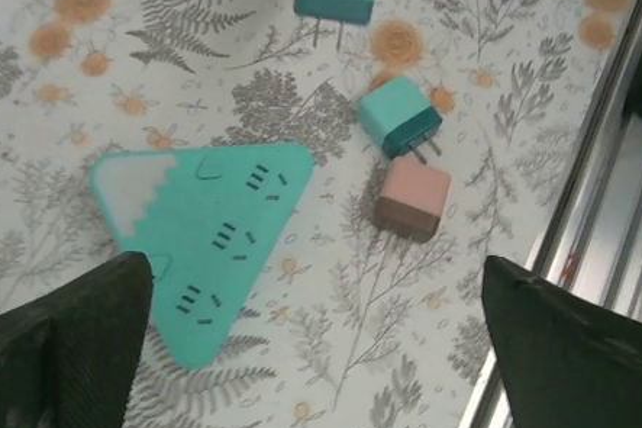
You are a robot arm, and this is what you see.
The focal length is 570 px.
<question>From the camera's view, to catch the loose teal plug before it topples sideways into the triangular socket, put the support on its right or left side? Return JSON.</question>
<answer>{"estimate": "left"}</answer>
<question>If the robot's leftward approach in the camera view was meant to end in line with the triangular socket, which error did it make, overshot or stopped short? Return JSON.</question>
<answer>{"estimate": "stopped short"}</answer>
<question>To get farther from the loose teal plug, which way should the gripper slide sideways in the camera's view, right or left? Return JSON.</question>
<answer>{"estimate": "left"}</answer>
